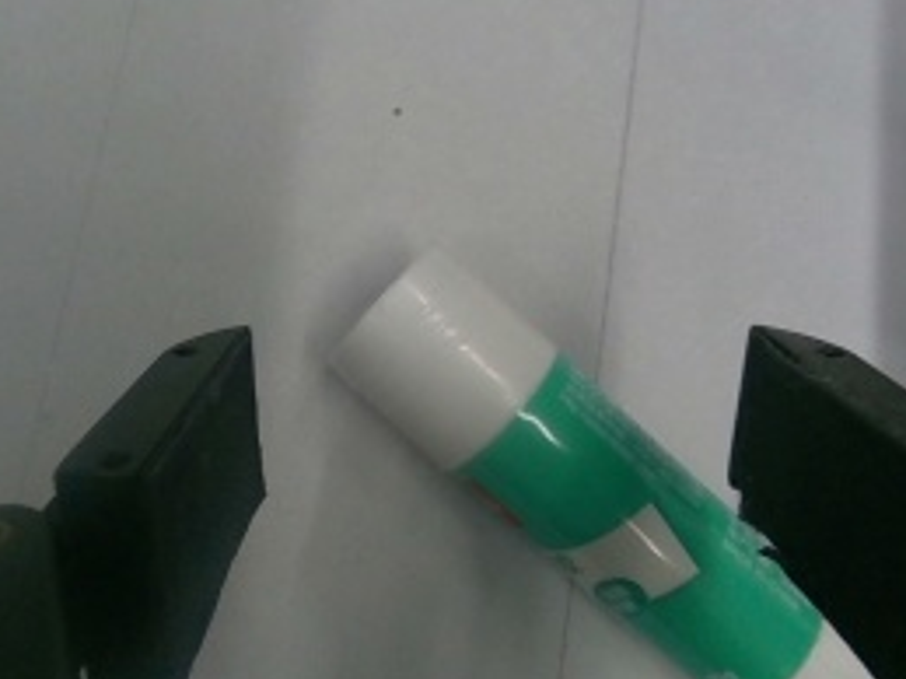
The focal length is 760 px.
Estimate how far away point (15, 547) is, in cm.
6.1
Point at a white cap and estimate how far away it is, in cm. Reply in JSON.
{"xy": [442, 358], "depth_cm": 10.9}
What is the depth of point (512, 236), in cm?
13.8
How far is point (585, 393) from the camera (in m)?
0.112
